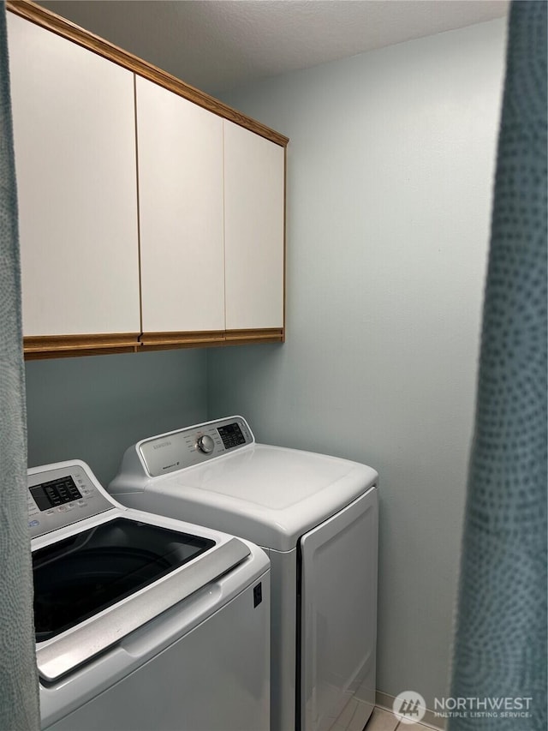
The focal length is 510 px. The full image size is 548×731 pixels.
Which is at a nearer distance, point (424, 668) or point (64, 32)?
point (64, 32)

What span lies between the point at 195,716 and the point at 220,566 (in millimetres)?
314

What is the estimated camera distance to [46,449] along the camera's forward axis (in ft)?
5.79

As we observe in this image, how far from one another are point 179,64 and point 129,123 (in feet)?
2.62

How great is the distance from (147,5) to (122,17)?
13 centimetres

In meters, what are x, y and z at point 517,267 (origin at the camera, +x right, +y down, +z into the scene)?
(0.12, -0.05, 0.26)

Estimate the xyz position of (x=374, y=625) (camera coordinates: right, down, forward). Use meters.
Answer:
(0.40, 1.03, 2.04)

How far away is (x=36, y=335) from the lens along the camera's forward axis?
125 cm

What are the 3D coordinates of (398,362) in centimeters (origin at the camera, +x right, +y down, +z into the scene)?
(49, -1, 203)

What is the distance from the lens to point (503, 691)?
0.29 m

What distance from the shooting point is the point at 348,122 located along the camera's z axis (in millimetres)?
2045

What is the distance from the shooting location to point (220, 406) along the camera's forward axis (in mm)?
2531

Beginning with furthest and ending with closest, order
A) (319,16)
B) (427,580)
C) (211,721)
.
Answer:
(427,580) → (319,16) → (211,721)

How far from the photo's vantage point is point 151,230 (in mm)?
1566

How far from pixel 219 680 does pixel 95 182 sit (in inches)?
51.1

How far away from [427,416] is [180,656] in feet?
4.14

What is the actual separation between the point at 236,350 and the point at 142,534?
1135mm

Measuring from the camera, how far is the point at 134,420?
2.13 metres

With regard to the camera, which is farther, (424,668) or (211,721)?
(424,668)

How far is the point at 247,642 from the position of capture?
52.1 inches

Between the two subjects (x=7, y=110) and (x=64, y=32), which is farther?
(x=64, y=32)

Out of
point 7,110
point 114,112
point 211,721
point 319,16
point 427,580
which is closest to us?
point 7,110

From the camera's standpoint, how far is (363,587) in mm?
1929
